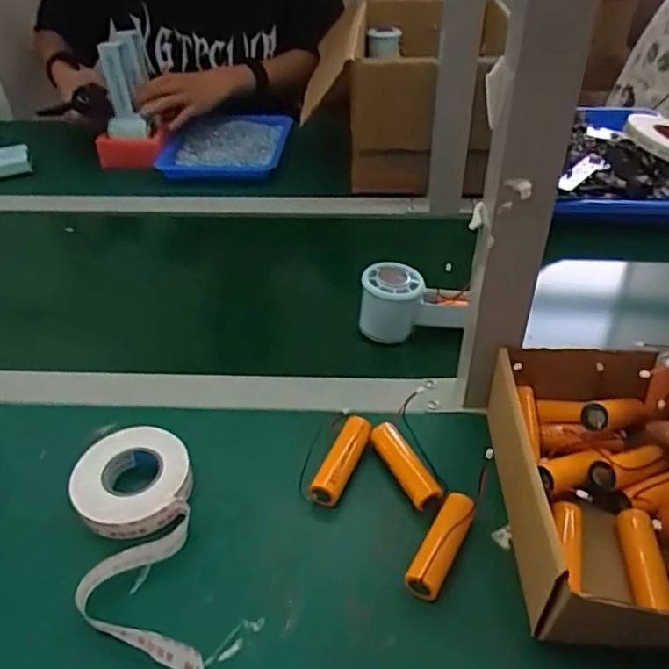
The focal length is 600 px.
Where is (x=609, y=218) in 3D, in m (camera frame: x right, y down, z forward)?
(0.323, -0.137, 0.709)

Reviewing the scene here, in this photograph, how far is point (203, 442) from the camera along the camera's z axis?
1.568ft

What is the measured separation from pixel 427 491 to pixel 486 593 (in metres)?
0.074

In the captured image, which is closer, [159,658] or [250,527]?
[159,658]

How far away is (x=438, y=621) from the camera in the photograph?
374 mm

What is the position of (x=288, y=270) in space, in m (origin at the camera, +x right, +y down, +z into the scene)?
(-0.081, -0.112, 1.066)

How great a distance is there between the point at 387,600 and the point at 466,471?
4.66 inches

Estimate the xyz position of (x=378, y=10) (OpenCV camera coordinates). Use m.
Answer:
(0.071, -0.521, 0.972)

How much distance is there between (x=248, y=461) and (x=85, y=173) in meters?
0.605

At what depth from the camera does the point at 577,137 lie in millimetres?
810

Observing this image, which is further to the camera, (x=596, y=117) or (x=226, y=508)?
(x=596, y=117)

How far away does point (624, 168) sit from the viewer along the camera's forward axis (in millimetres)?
776

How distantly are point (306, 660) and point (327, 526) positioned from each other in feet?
0.300

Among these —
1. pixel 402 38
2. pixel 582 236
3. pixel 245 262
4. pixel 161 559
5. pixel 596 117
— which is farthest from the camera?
pixel 245 262

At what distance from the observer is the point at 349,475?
0.444m

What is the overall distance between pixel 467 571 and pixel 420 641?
0.183 feet

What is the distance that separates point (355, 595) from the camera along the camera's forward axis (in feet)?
1.270

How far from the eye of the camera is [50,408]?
505mm

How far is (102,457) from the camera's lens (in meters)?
0.442

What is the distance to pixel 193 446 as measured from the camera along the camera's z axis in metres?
0.474

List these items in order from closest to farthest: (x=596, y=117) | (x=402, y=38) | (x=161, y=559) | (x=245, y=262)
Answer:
(x=161, y=559)
(x=596, y=117)
(x=402, y=38)
(x=245, y=262)

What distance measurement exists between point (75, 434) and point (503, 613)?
1.127 feet

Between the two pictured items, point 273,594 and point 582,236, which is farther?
point 582,236
